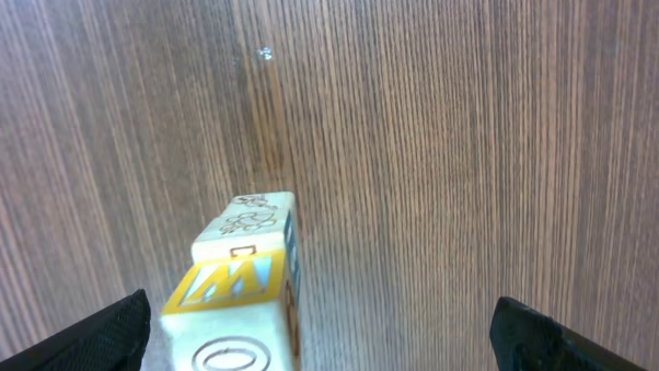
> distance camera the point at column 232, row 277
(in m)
The depth is 0.099 m.
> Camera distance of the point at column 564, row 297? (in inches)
7.7 in from the camera.
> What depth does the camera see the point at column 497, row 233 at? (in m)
The camera is 0.184 m from the point at column 497, row 233.
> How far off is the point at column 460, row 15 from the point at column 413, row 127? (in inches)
roughly 2.1 in
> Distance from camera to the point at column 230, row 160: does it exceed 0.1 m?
yep
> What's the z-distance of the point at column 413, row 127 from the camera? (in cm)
The depth is 16.7 cm.
